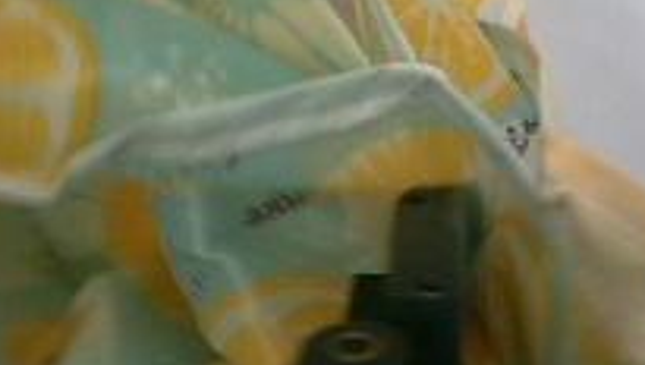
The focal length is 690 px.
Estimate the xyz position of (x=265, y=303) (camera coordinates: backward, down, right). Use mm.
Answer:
(-104, 18, -8)

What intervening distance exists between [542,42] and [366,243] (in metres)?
0.07

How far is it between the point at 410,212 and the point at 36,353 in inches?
2.27

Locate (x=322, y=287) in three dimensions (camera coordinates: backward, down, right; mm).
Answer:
(-107, 16, 0)

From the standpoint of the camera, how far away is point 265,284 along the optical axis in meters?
0.11

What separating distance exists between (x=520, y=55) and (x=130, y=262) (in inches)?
2.90

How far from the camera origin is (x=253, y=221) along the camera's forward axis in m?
0.11

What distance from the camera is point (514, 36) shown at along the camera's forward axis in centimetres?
12.2

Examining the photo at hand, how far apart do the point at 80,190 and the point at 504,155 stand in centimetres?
6.3

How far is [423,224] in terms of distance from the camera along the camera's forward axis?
0.295ft

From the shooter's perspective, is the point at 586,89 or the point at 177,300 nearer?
the point at 177,300

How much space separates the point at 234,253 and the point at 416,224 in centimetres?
3.2

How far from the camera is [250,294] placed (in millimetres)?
105

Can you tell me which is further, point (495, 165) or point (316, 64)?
point (316, 64)

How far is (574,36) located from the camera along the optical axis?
14.2 centimetres

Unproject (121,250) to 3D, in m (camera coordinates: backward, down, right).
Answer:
(-0.110, 0.010, -0.030)

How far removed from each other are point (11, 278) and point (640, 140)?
4.57 inches

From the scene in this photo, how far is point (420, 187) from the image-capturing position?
0.343ft

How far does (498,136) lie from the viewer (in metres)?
0.10

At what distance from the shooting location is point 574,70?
0.14 metres

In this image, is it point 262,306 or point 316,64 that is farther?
point 316,64
